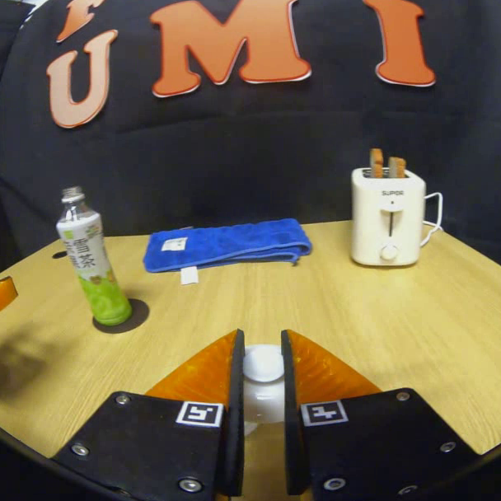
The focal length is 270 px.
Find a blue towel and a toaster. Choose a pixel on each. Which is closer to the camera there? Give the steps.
Blue towel: at (273, 240), depth ≈ 58.2 cm
Toaster: at (390, 196), depth ≈ 41.2 cm
Compare the depths: 41.2 < 58.2
Answer: toaster
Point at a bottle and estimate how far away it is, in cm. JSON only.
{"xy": [79, 225], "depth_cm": 27.9}
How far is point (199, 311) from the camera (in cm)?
37.7
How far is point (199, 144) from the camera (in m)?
0.648
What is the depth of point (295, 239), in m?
0.577
